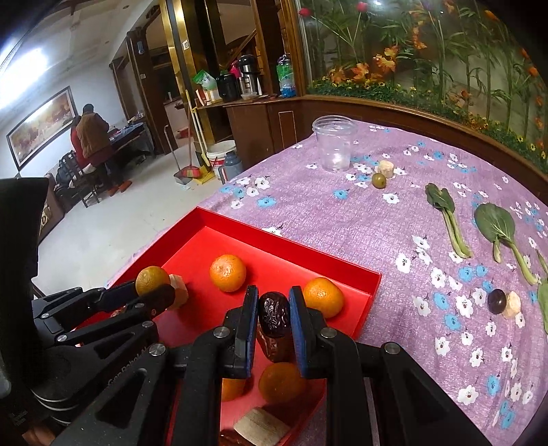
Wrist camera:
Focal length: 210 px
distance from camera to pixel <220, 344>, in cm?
6.9
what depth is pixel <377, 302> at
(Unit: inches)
6.7
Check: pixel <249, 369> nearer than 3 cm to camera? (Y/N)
N.
